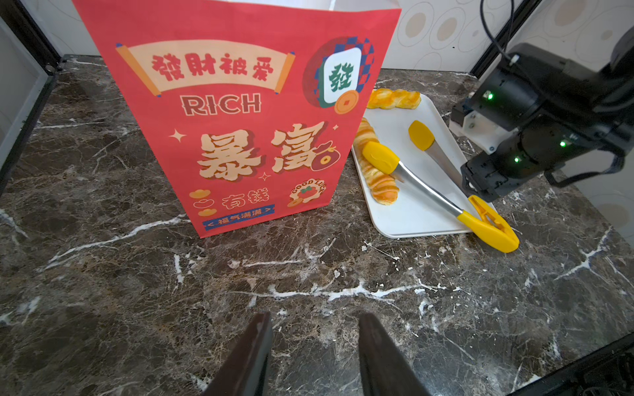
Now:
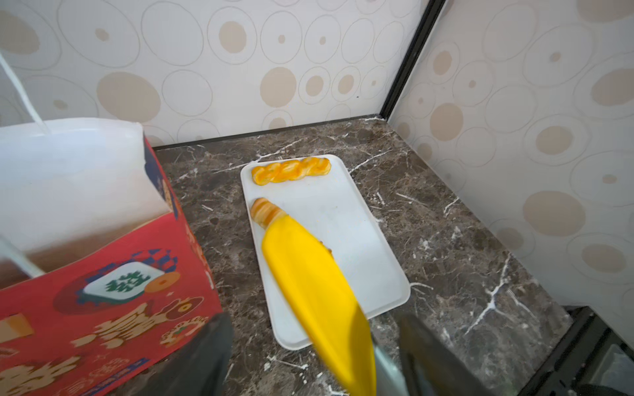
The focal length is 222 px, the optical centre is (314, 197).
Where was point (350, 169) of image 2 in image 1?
[440, 114]
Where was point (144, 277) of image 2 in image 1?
[348, 81]
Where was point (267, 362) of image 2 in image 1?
[364, 246]
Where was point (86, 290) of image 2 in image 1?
[326, 62]
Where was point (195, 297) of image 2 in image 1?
[337, 151]
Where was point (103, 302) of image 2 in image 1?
[318, 92]
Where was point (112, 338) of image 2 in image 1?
[283, 155]
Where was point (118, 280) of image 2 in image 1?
[341, 68]
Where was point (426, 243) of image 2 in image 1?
[517, 194]
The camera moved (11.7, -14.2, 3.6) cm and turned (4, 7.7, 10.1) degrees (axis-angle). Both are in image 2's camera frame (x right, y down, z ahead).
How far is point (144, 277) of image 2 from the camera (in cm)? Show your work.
In image 1: (348, 81)
Lens distortion: small, but non-square pixels can throw off triangulation
Estimated depth ≈ 16.8 cm
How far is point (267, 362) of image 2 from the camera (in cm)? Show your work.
In image 1: (364, 246)
Lens distortion: small, but non-square pixels can throw off triangulation
Estimated depth ≈ 33.1 cm
